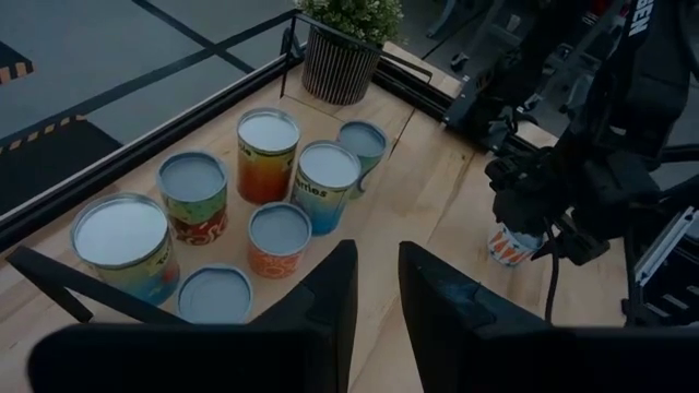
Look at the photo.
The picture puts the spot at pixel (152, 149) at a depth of forty-nine centimetres.
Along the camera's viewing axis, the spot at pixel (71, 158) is one hundred thirty-two centimetres out.
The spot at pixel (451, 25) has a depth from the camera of three hundred twenty-two centimetres.
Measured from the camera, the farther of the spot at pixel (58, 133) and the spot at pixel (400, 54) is the spot at pixel (58, 133).
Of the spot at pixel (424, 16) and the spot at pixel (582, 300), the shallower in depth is the spot at pixel (582, 300).
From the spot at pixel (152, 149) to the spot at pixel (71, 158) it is one hundred fourteen centimetres.
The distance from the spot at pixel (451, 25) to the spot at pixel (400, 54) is two hundred seventy-eight centimetres.
